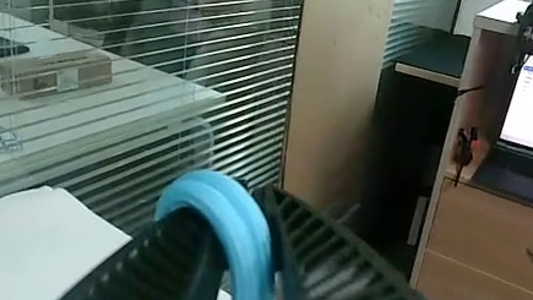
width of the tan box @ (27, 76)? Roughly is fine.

Roughly 5cm

